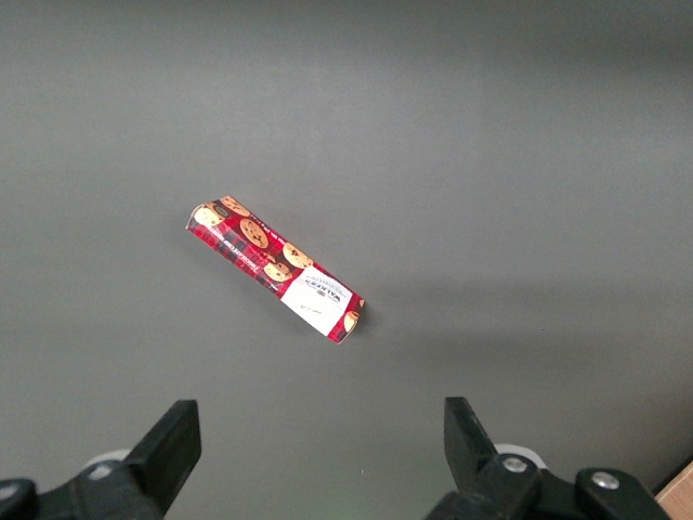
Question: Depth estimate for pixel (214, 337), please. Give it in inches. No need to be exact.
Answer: Pixel (214, 337) sits about 23 in away.

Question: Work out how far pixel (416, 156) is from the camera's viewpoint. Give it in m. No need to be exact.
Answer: Its depth is about 0.53 m.

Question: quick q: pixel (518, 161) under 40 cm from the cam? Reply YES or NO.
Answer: NO

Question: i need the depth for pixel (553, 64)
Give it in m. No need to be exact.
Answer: Estimated at 0.51 m.

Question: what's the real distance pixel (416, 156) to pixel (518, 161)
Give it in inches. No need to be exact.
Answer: Around 5 in, point to point.

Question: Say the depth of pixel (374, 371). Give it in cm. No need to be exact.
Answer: I'd estimate 60 cm.

